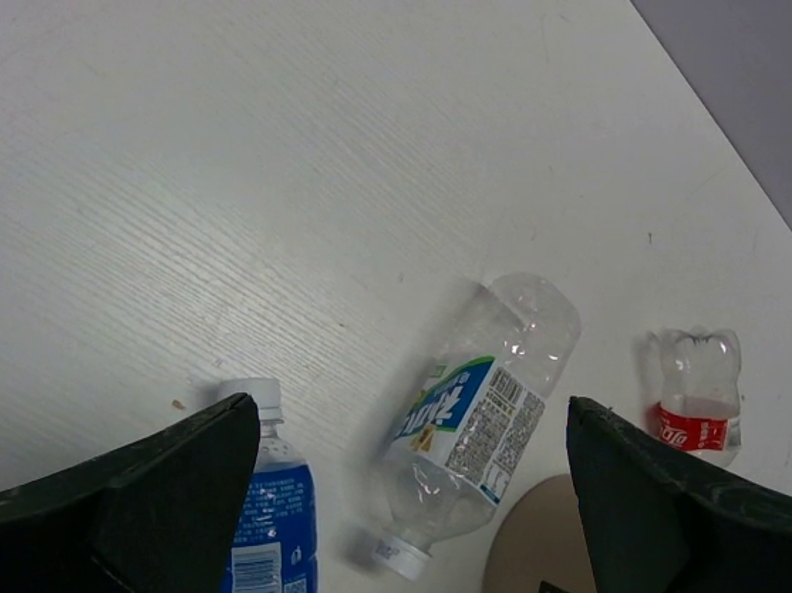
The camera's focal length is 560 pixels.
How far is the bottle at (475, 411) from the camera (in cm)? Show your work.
Actual size ≈ 18.9 cm
Endpoints: (396, 570), (541, 279)
Size in the image = √((541 - 396)² + (570 - 279)²) = 325 px
Distance from the camera = focal length × actual size / size in the image = 560 × 18.9 / 325 = 32.6 cm
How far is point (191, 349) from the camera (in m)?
0.293
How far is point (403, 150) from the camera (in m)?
0.365
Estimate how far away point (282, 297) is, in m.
0.320
